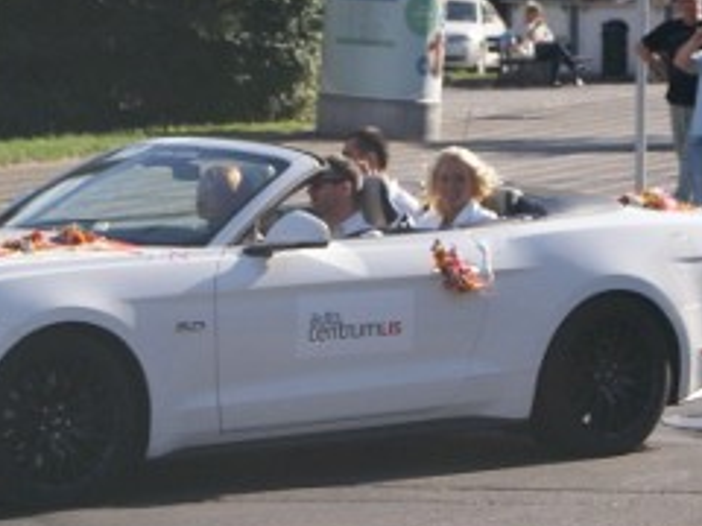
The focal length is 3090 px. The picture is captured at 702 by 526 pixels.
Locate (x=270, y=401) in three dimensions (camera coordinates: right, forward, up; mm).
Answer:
(-313, 12041, -540)

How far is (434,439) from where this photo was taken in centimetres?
1388

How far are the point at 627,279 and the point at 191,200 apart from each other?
78.7 inches

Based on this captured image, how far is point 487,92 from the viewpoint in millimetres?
43908

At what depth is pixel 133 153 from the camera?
42.6 ft

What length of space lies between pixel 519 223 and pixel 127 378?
84.7 inches

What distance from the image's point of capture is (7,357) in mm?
11297

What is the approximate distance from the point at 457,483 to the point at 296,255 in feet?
3.94

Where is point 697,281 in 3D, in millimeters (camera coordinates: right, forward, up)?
(1515, 13494, -83)

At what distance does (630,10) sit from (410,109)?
695 inches

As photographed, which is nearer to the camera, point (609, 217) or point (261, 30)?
point (609, 217)

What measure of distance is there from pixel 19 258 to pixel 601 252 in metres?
2.72

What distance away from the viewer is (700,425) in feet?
47.4

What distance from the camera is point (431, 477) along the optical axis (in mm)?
12723

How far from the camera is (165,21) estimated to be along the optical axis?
36129 millimetres

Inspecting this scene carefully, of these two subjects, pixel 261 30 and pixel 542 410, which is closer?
pixel 542 410

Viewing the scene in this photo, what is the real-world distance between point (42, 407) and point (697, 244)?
3.41 meters

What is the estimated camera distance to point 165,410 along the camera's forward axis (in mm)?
11736

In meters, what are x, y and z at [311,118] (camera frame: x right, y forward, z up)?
(-0.47, 36.65, 1.72)

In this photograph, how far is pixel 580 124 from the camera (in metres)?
33.9
